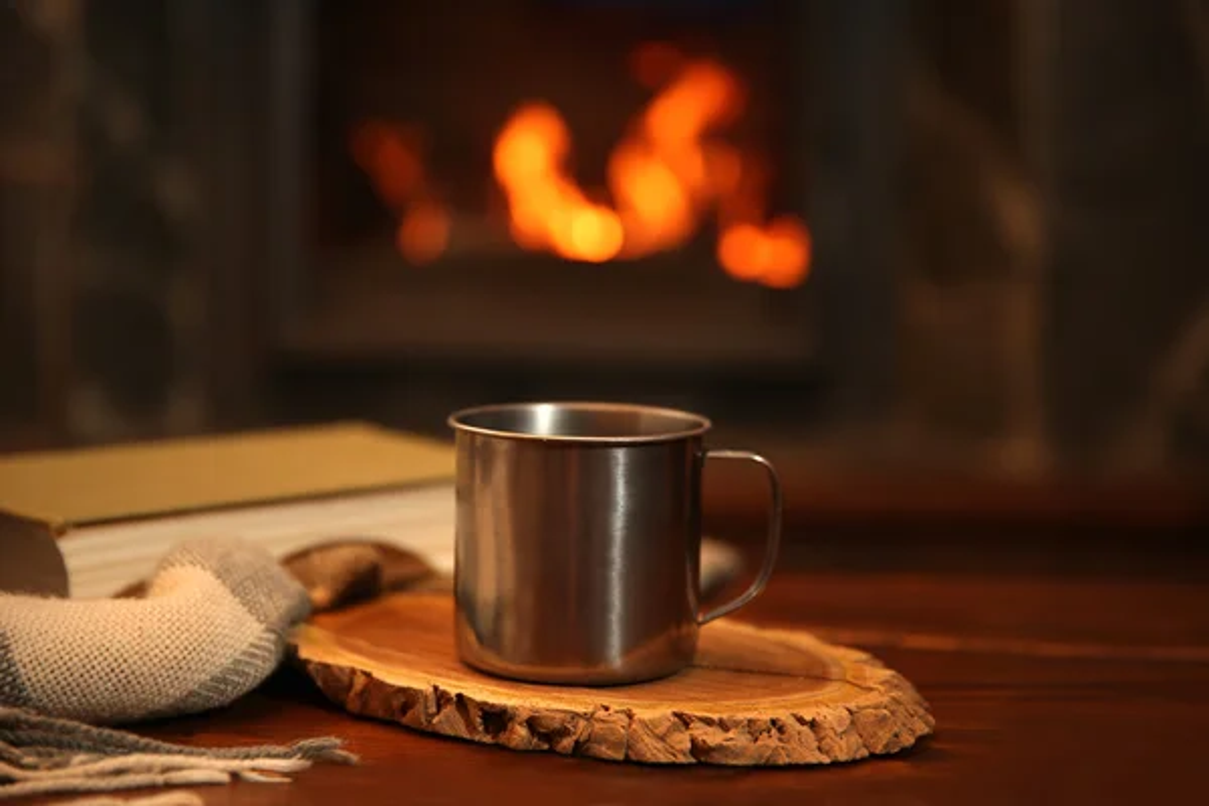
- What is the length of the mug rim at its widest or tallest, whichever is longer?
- 8.5 centimeters.
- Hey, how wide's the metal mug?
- 8.6 centimeters.
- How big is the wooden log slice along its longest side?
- 18.8 centimeters.
